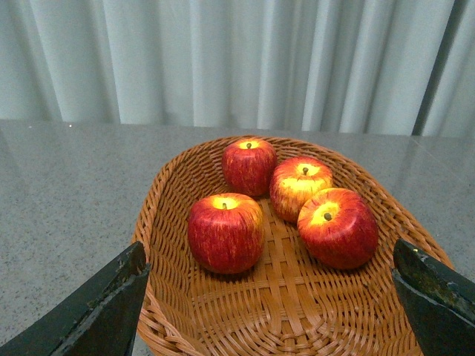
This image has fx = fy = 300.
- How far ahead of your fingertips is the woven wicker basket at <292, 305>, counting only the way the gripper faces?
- 8.4 cm
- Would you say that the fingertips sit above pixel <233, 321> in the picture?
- Yes
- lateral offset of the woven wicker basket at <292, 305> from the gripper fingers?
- 3.7 cm to the right
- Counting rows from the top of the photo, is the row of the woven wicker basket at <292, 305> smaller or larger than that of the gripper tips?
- Larger
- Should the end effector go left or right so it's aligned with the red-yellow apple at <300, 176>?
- Right
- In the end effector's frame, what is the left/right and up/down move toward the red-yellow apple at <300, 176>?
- 5.9 cm to the right; 8.1 cm down
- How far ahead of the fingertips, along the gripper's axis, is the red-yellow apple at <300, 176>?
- 19.6 cm
